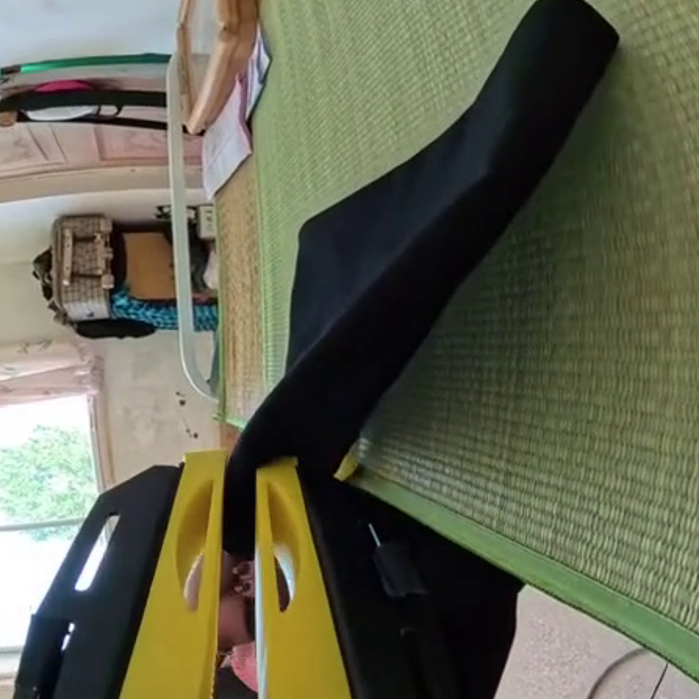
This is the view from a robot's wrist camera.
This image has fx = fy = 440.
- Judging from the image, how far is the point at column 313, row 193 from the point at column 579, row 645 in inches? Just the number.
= 33
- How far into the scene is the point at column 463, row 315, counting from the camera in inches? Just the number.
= 10
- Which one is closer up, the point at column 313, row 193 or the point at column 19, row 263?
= point at column 313, row 193
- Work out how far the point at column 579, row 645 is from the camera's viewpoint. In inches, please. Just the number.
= 25
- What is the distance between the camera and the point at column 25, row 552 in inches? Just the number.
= 92
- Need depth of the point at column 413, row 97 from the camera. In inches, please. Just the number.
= 12
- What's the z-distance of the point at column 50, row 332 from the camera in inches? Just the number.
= 90
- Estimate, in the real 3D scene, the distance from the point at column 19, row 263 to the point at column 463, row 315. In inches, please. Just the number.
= 112
